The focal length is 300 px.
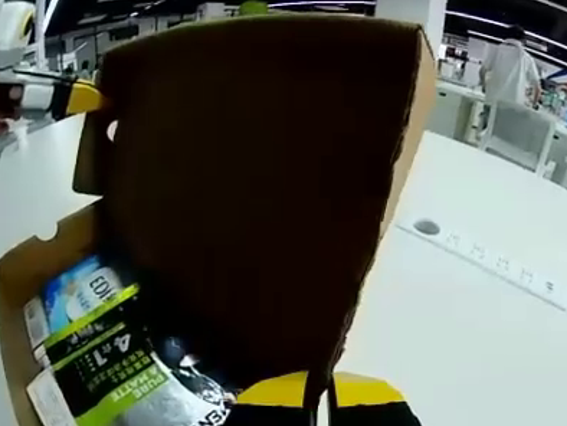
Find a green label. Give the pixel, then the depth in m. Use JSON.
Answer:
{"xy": [124, 389], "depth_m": 0.150}

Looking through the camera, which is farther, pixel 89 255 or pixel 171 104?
pixel 89 255

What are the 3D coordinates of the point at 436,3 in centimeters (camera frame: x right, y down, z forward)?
(251.3, -380.6, 391.1)

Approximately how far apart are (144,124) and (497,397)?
15.47 inches

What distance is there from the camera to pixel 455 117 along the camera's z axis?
2.51m

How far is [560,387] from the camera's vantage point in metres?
0.17

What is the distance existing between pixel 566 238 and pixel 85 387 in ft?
2.38

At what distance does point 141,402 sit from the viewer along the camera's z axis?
0.14 m

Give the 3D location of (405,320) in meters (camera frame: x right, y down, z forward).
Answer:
(0.121, 0.107, 0.274)

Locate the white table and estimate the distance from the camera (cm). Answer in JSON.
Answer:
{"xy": [549, 374], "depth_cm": 18.8}

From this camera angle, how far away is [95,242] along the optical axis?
303mm

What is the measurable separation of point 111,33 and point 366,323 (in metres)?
7.48

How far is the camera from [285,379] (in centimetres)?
9.8

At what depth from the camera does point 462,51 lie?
4901 mm

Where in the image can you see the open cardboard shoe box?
(16, 274)

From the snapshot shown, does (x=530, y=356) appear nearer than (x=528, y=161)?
Yes

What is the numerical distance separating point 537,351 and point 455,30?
6.97m

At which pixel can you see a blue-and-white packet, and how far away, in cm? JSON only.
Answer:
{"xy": [88, 288], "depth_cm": 25.5}

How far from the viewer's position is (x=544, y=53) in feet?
12.00

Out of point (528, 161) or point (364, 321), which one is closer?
point (364, 321)

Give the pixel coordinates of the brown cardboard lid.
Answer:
[261,173]

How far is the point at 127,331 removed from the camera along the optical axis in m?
0.19
